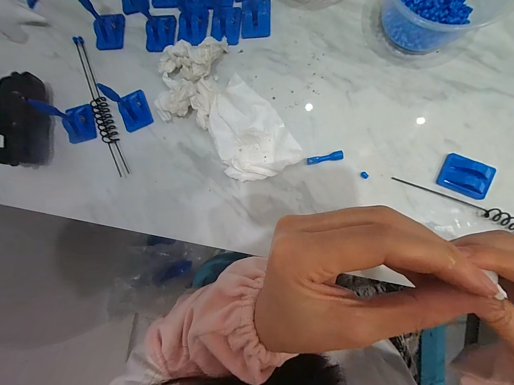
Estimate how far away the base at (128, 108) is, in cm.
25.1
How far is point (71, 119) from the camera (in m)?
0.237
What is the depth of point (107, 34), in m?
0.268
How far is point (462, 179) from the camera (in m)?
0.226
